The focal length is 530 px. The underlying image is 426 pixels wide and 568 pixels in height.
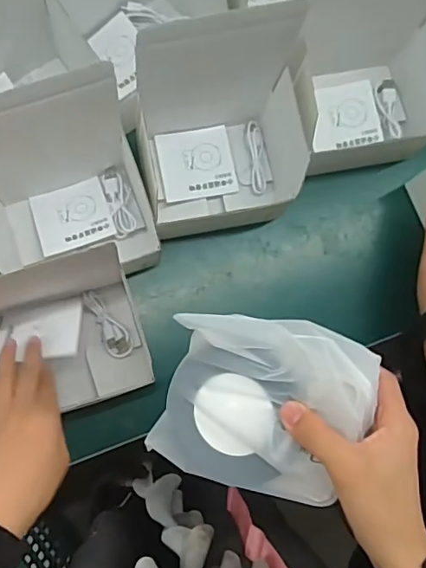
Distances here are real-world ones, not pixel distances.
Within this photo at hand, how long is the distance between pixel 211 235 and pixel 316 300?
142 mm

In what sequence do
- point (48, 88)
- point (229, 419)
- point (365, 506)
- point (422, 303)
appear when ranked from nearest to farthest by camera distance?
point (365, 506), point (229, 419), point (48, 88), point (422, 303)

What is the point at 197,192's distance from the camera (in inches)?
23.56

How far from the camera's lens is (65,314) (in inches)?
20.23

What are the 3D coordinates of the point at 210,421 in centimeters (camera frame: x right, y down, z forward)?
(-0.2, 10.1, 38.0)

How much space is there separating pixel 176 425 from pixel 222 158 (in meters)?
0.329

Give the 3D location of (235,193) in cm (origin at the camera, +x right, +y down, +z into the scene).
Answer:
(2.3, -9.9, 60.3)

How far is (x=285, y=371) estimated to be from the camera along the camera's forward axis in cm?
34.9

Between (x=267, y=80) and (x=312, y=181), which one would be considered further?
(x=312, y=181)

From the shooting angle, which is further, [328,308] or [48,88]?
[328,308]

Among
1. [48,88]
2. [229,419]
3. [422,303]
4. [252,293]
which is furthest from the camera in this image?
[252,293]

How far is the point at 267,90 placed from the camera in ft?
1.879

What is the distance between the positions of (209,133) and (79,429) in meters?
0.359

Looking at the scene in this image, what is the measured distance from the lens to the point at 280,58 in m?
0.521

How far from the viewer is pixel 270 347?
0.357 meters

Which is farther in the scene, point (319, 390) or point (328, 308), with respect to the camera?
point (328, 308)

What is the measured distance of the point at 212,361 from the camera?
1.236ft

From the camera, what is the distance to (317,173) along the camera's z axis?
0.627 meters

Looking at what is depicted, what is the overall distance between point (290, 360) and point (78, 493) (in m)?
1.098

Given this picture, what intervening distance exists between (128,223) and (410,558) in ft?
1.334

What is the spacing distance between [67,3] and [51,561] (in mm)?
947

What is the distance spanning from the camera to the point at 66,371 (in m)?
0.550

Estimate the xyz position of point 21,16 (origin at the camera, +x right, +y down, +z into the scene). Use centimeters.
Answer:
(-18.9, -26.0, 52.5)
